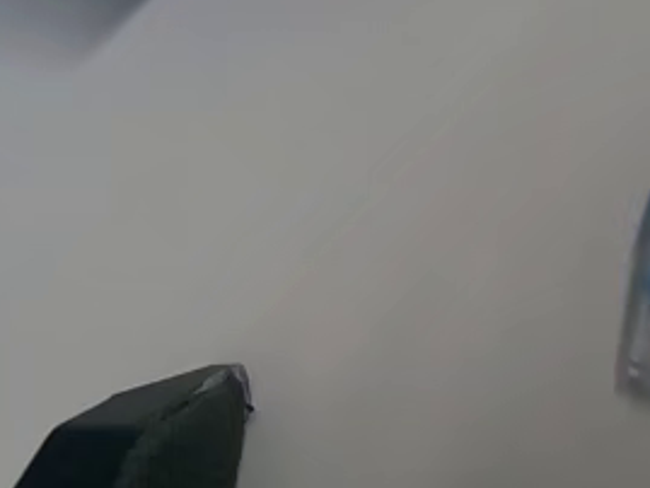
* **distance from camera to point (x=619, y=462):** 9 cm
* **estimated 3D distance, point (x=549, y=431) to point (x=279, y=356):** 3 cm
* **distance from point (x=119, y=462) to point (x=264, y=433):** 3 cm
